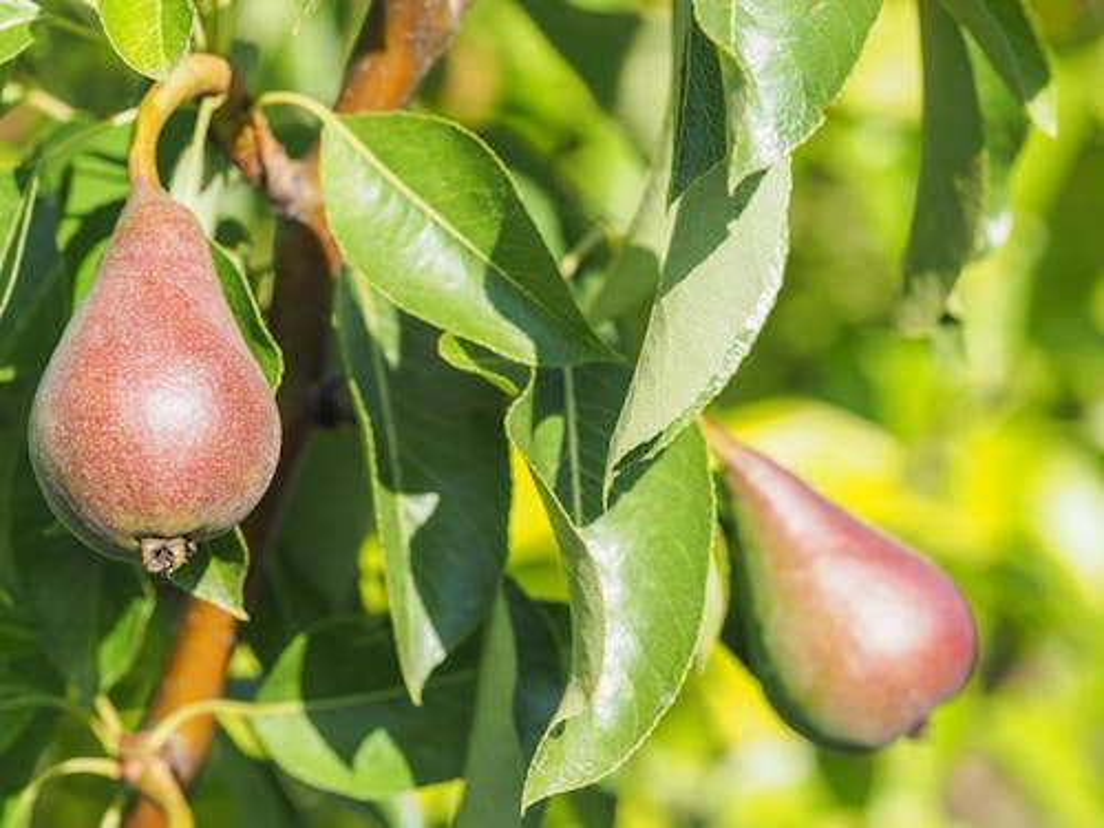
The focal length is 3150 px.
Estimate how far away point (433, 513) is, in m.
0.750
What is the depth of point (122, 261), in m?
0.655
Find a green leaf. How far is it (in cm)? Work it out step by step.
Position in the image: (614, 572)
Edges: (610, 369), (619, 762)
Apparent span = sqrt((619 - 610)^2 + (762 - 369)^2) = 393 px
Physical span ≈ 8.7 cm
Distance = focal length * physical span / apparent span = 3150 * 8.7 / 393 = 69.7 cm
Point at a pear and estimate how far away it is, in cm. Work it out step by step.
Position in the image: (153, 400)
Edges: (149, 568), (153, 184)
Apparent span = sqrt((153 - 149)^2 + (568 - 184)^2) = 384 px
Physical span ≈ 7.7 cm
Distance = focal length * physical span / apparent span = 3150 * 7.7 / 384 = 63.2 cm
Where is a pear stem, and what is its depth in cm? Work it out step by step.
Position in the image: (168, 102)
Edges: (131, 179), (213, 56)
Apparent span = sqrt((213 - 131)^2 + (179 - 56)^2) = 148 px
Physical span ≈ 3.2 cm
Distance = focal length * physical span / apparent span = 3150 * 3.2 / 148 = 68.1 cm
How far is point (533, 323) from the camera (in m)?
0.699
